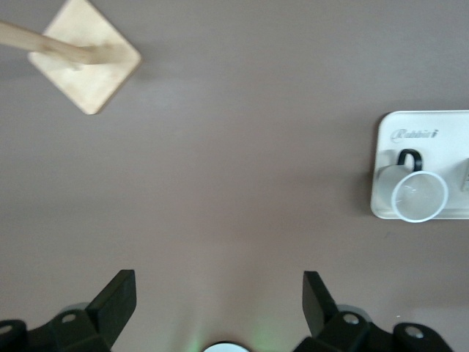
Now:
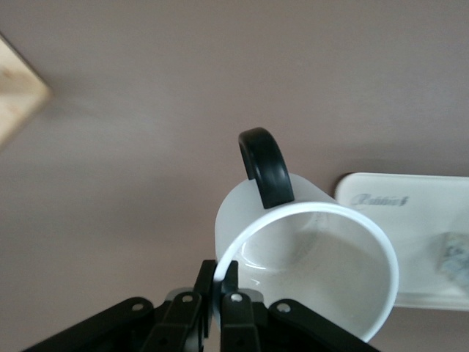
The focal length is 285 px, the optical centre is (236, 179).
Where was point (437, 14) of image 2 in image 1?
out of view
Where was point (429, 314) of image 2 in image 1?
[453, 226]
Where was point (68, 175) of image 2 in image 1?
[158, 128]
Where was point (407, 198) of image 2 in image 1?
[437, 131]
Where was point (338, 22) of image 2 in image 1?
out of view
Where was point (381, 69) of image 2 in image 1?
[418, 21]
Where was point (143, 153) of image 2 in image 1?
[219, 105]
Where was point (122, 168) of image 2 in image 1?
[203, 119]
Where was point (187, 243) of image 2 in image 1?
[257, 177]
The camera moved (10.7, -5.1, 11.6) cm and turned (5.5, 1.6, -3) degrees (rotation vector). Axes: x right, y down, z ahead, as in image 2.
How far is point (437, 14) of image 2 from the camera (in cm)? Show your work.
Same point in image 1: out of view, so can't triangulate
Estimated depth: about 41.3 cm
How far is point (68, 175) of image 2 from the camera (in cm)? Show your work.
Same point in image 1: (158, 128)
Lens distortion: small
With the camera's turn undone = (158, 128) rotated by (-5.5, -1.6, 3) degrees = (153, 151)
Shift in x = 153 - 68 = 85 px
Pixels from centre = 153 - 236 = -83 px
Depth = (focal length * move right - pixels from centre * move ahead) / shift = (285 * 10.7 - (-83) * 11.6) / 85 = (3049.5 - (-962.8)) / 85 = 4012.3 / 85 = 47.2 cm
